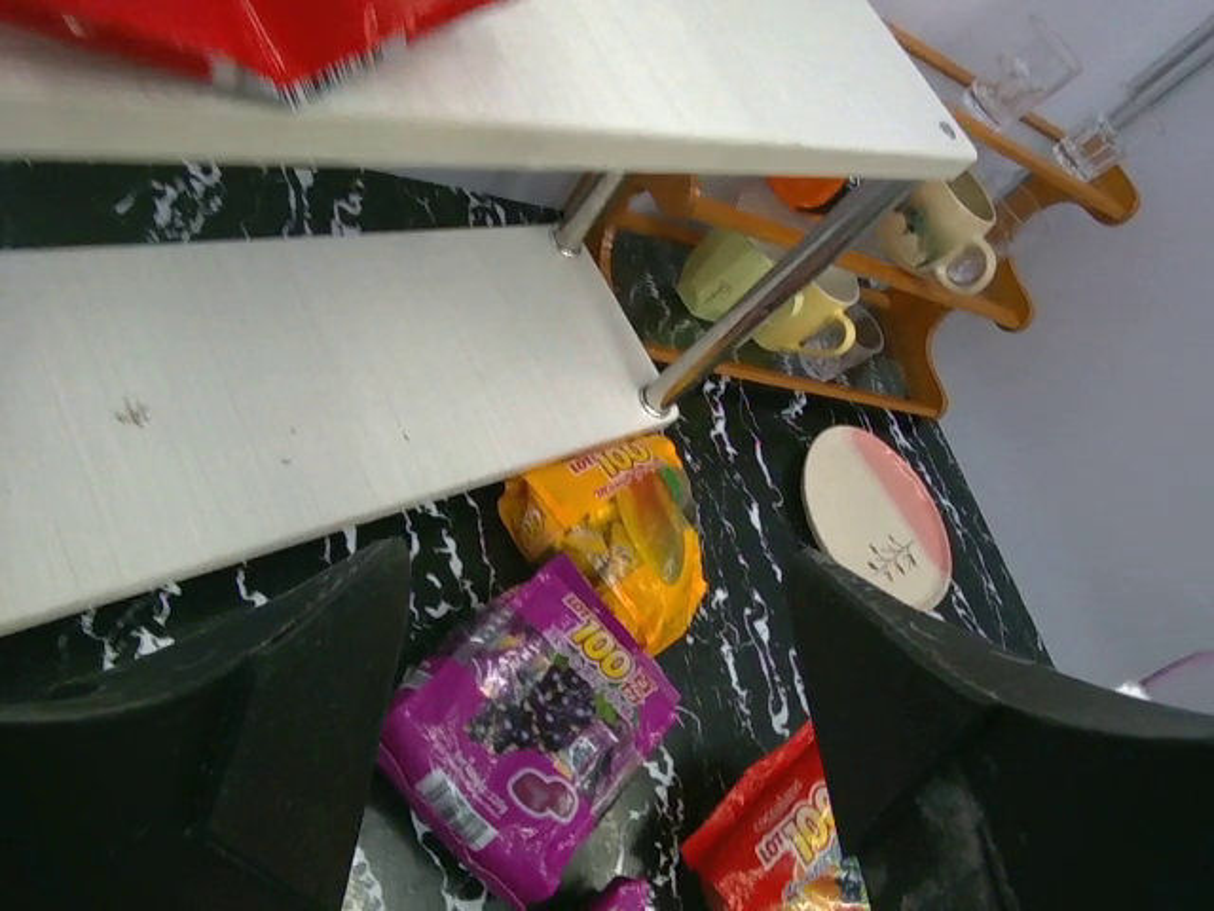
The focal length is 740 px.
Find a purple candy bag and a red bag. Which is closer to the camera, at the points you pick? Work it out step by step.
Purple candy bag: pixel (516, 735), depth ≈ 41.2 cm
Red bag: pixel (279, 48), depth ≈ 14.8 cm
Comparison: 14.8 < 41.2
Answer: red bag
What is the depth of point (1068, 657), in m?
0.856
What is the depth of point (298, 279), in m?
0.475
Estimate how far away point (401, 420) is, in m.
0.467
